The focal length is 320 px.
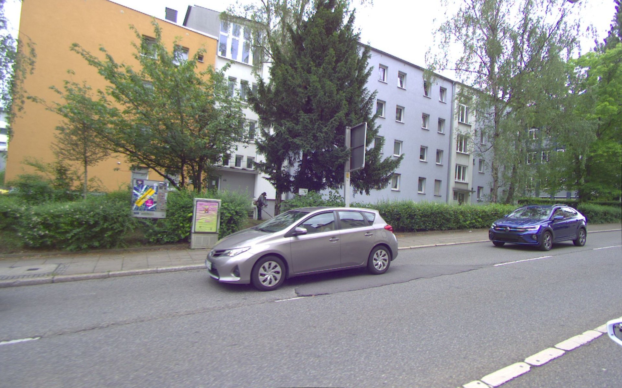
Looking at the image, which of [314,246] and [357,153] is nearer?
[314,246]

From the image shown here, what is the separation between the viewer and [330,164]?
39.3 feet

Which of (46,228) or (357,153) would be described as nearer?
(46,228)

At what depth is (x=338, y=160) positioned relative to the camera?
11.7m

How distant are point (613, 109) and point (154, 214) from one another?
33699 mm

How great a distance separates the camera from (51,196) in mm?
9455

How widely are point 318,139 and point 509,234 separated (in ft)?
24.0

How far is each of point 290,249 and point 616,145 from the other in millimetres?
29981

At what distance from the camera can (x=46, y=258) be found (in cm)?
727

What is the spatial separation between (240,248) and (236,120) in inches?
286

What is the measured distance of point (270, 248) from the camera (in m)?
5.75

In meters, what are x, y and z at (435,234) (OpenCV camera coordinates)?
(5.16, 1.57, 13.45)

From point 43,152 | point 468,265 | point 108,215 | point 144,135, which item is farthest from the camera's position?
point 43,152

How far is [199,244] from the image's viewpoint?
9317 millimetres

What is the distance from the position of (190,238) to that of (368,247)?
528cm

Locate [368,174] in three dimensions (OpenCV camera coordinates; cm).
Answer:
(259, -100, 1511)

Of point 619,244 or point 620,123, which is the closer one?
point 619,244

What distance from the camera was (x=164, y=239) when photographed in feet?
30.3

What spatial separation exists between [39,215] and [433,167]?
27698 millimetres

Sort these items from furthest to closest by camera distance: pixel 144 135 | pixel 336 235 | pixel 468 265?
pixel 144 135, pixel 468 265, pixel 336 235

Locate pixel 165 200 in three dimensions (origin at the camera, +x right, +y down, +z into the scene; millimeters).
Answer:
(-4360, 112, 9407)

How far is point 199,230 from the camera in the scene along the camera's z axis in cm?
931

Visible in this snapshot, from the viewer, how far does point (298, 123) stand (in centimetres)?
1196
